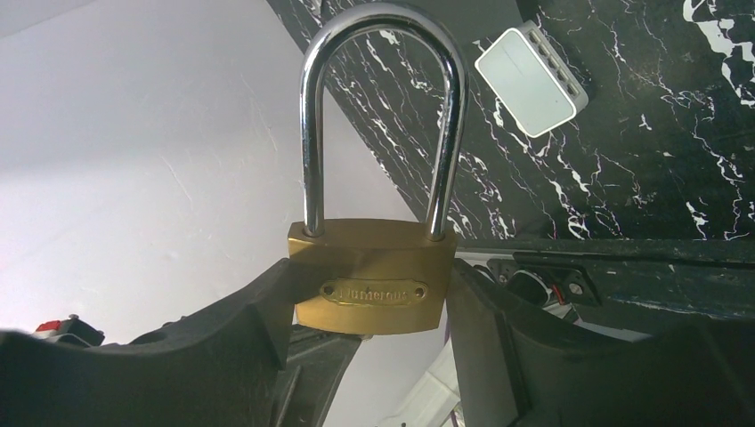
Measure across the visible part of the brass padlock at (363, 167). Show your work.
Real size: about 4.6 cm
Endpoints: (303, 163), (453, 174)
Apparent size = sqrt((453 - 303)^2 + (174 - 163)^2) = 150 px
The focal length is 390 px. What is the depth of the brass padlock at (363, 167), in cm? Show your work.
Distance = focal length * real size / apparent size = 390 * 4.6 / 150 = 12.0 cm
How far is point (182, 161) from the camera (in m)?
0.706
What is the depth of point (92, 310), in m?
0.642
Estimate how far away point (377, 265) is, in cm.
13.0
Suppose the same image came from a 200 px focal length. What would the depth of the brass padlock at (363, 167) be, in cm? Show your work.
Distance = focal length * real size / apparent size = 200 * 4.6 / 150 = 6.1 cm
